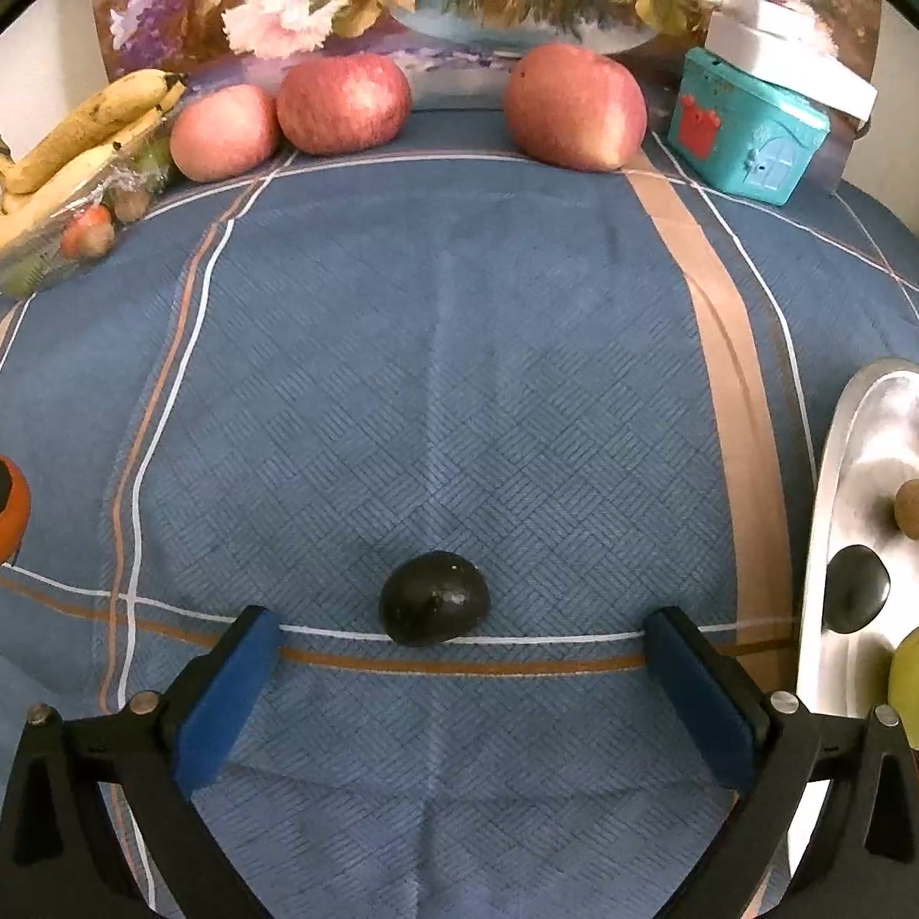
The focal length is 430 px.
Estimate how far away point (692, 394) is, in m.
0.121
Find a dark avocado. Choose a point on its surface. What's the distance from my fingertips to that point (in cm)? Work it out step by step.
Where the fingertips would meet: pixel (463, 605), depth ≈ 12.9 cm
Dark avocado: pixel (435, 594), depth ≈ 8.8 cm
Forward = object depth − fingertip depth = 8.8 − 12.9 = -4.1 cm
Right of the fingertips ≈ -0.6 cm
Down from the fingertips ≈ -1.4 cm
Straight-line distance = √(forward² + right² + down²) = √((-4.1)² + (-0.6)² + (-1.4)²) = 4.4 cm
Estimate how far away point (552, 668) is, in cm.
9.9
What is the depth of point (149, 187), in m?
0.167
